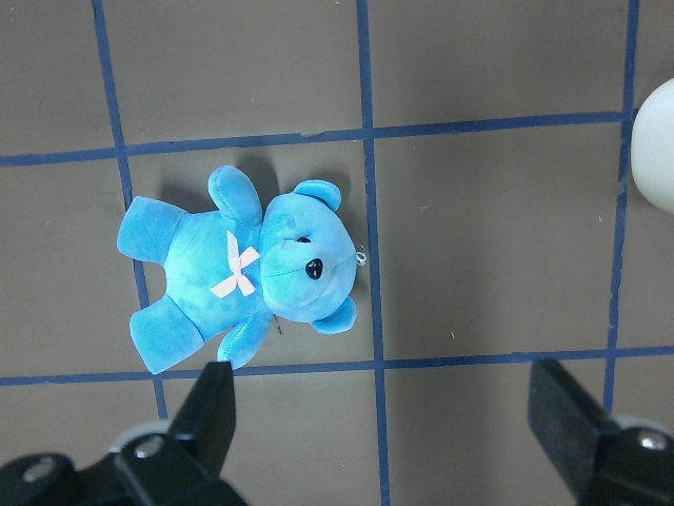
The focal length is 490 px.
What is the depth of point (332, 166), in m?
0.464
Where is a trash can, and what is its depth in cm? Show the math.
Position in the image: (658, 148)
Endpoints: (651, 93), (651, 202)
Apparent size = 202 - 93 = 109 px
Physical size ~ 9.8 cm
Depth = focal length * physical size / apparent size = 490 * 9.8 / 109 = 44.1 cm
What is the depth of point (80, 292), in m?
0.494
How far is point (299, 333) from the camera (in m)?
0.493
